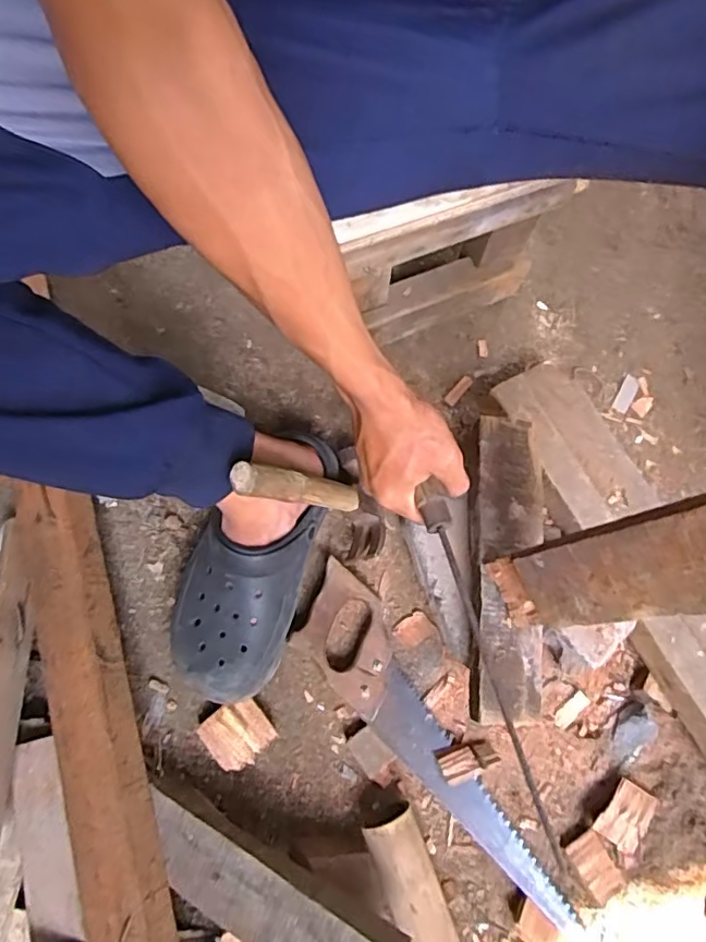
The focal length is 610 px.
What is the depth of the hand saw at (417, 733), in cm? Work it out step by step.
Endpoints: (312, 601), (587, 941)
Physical size: about 42.5 cm
Apparent size = sqrt((587 - 312)^2 + (941 - 601)^2) = 437 px
Depth = focal length * physical size / apparent size = 610 * 42.5 / 437 = 59.3 cm
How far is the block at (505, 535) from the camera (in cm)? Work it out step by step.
Endpoints: (513, 420), (513, 719)
Physical size: about 27.7 cm
Apparent size = 719 - 420 = 299 px
Depth = focal length * physical size / apparent size = 610 * 27.7 / 299 = 56.5 cm
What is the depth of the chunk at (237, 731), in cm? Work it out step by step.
Endpoints: (211, 757), (263, 710)
Physical size: about 6.9 cm
Apparent size = sqrt((263 - 211)^2 + (757 - 710)^2) = 70 px
Depth = focal length * physical size / apparent size = 610 * 6.9 / 70 = 60.1 cm
